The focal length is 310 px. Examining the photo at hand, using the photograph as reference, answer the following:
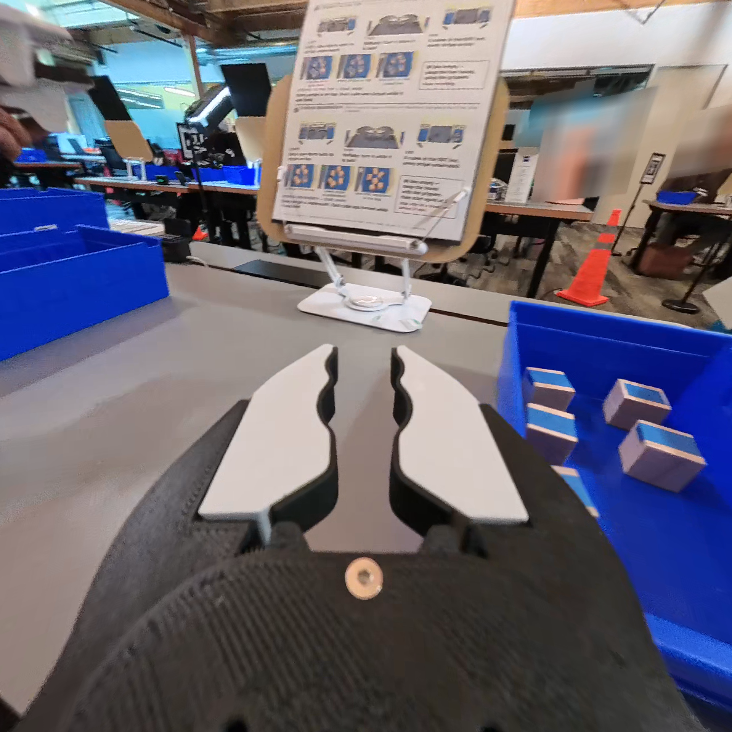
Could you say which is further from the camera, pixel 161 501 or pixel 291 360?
pixel 291 360

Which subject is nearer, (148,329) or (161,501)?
(161,501)

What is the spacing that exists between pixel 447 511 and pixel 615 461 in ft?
1.068

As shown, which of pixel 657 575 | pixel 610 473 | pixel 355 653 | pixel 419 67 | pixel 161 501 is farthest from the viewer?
pixel 419 67

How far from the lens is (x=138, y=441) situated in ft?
0.957

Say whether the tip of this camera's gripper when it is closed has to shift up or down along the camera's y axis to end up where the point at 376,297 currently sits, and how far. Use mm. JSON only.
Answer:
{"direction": "up", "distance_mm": 126}

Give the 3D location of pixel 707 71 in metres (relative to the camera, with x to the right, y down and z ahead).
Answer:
(5.075, -4.383, 4.565)

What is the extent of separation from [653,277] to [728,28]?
14.460 feet

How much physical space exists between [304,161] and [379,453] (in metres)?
0.423

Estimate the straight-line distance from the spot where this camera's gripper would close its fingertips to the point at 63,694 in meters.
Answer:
0.123

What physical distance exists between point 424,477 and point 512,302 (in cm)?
34.3

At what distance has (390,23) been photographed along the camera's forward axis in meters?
0.410

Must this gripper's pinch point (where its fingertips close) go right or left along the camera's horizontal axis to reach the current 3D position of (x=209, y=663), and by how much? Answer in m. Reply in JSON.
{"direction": "left", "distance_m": 0.021}

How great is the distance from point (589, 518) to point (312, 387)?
7.8 centimetres

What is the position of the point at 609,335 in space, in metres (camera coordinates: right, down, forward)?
(0.273, -0.034, 0.343)

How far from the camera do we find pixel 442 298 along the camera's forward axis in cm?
63.6

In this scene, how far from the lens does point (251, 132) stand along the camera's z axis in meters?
1.874

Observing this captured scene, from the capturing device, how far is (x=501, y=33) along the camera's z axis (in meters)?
0.373

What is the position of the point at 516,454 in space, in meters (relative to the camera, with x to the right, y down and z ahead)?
(0.038, 0.023, 0.079)

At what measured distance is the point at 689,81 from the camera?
4.671m

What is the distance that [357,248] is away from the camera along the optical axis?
450mm

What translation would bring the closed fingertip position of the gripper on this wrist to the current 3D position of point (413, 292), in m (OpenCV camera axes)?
(0.103, -0.152, 0.515)

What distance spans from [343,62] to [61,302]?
510 mm

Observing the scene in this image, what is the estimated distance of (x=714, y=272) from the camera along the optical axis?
11.420ft

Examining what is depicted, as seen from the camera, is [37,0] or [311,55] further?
[37,0]

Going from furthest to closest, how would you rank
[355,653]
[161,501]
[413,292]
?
[413,292] → [161,501] → [355,653]

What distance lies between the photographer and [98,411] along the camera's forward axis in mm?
322
